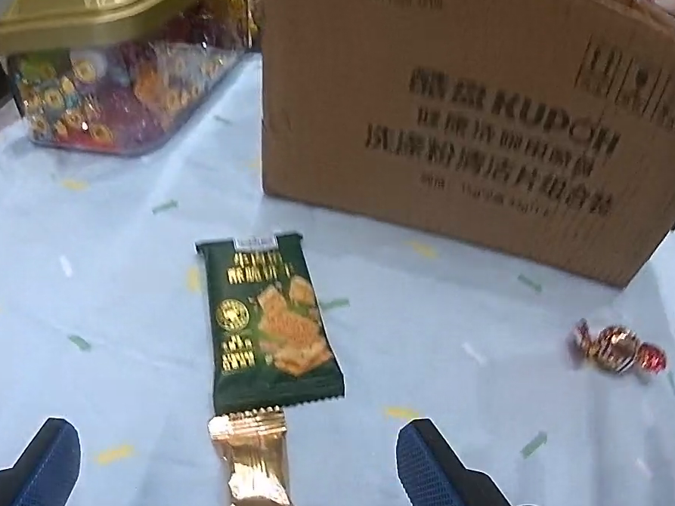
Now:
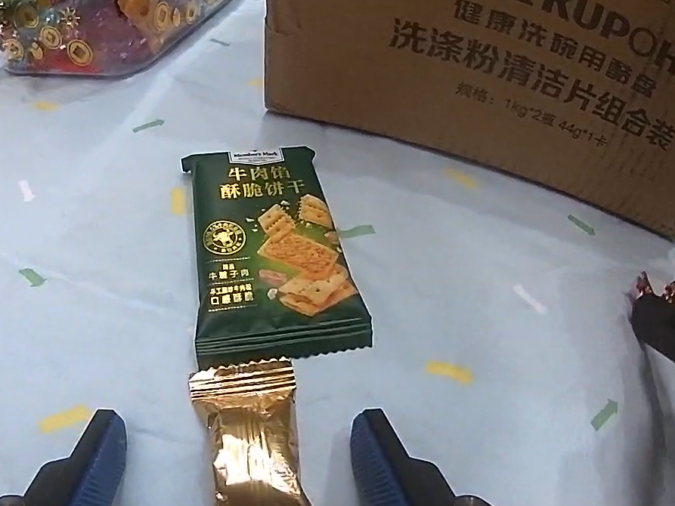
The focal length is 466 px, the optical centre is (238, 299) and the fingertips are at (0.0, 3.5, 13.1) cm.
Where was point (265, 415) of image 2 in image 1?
[264, 449]
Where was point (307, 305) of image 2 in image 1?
[294, 367]
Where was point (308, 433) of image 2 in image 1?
[295, 461]
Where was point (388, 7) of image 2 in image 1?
[362, 115]
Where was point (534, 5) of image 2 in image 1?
[484, 109]
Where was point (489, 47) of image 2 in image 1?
[447, 145]
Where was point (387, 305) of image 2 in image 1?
[356, 363]
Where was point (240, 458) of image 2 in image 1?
[247, 479]
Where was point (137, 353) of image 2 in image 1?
[166, 403]
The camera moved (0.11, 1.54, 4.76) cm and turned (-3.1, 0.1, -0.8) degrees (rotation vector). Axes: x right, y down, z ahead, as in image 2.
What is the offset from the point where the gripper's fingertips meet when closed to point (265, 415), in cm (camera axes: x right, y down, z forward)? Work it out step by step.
Same point in image 1: (264, 449)
Lens distortion: small
Corrected for the turn = (264, 449) rotated by (3.1, -0.1, 0.8) degrees = (261, 422)
Disparity in y = 422 - 415 = 7 px, too small to triangulate
Depth by eye ≈ 12.0 cm
Right of the camera = (x - centre x) · depth / focal length = (265 - 238) · 12.0 / 466 = 0.7 cm
Down from the camera = (y - centre y) · depth / focal length = (415 - 299) · 12.0 / 466 = 3.0 cm
Offset = (right, down, depth) - fingertips = (0.7, 3.0, 12.0) - (0.0, 3.5, 13.1) = (0.7, -0.5, -1.1) cm
Between the fingers? yes
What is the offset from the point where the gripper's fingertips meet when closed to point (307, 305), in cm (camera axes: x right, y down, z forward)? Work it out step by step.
Same point in image 1: (294, 367)
Lens distortion: small
Corrected for the turn = (294, 367) rotated by (3.1, -0.1, 0.8) degrees = (292, 342)
Disparity in y = 342 - 305 = 37 px
Pixels from centre = 342 - 299 = 43 px
Depth = (focal length · move down - pixels from centre · move ahead) / disparity = (466 · 1.54 - 43 · 4.76) / 37 = (717.64 - 204.68) / 37 = 512.96 / 37 = 13.9 cm
Right of the camera = (x - centre x) · depth / focal length = (307 - 238) · 13.9 / 466 = 2.1 cm
Down from the camera = (y - centre y) · depth / focal length = (305 - 299) · 13.9 / 466 = 0.2 cm
Offset = (right, down, depth) - fingertips = (2.1, 0.2, 13.9) - (0.0, 3.5, 13.1) = (2.1, -3.3, 0.8) cm
Between the fingers? no
